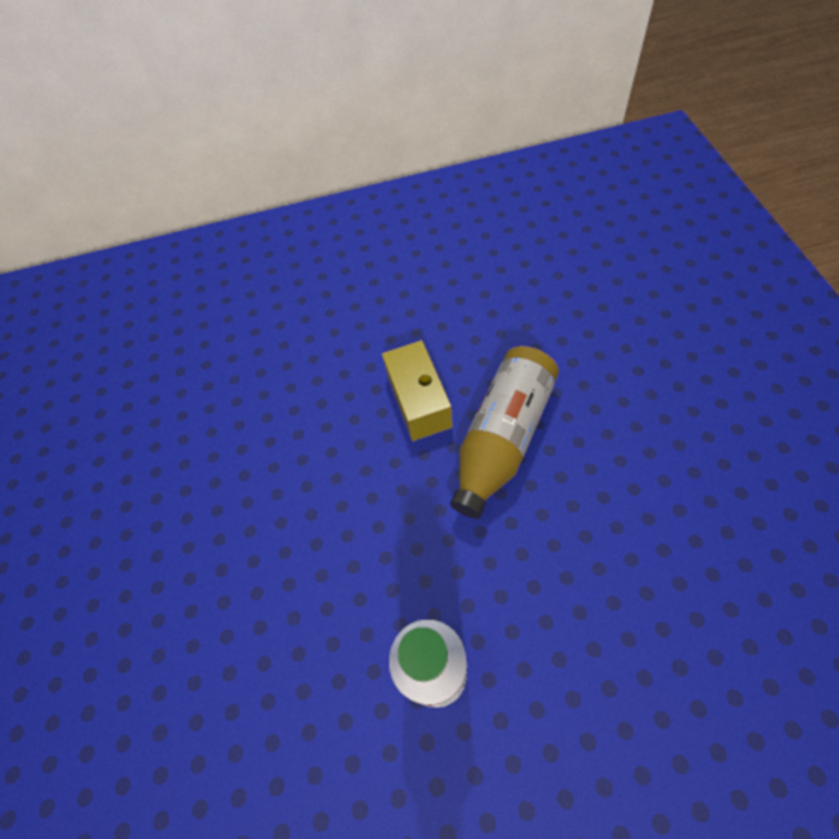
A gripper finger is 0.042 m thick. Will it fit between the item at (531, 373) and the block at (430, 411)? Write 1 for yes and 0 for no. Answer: 0
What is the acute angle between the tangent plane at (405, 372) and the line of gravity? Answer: 90°
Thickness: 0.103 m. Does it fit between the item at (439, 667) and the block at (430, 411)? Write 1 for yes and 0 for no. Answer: 1
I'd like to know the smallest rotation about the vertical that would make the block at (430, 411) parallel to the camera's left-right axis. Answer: 71°
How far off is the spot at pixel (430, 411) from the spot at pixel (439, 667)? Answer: 0.252 m
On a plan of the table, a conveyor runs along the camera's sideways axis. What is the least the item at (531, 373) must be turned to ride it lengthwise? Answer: 64°
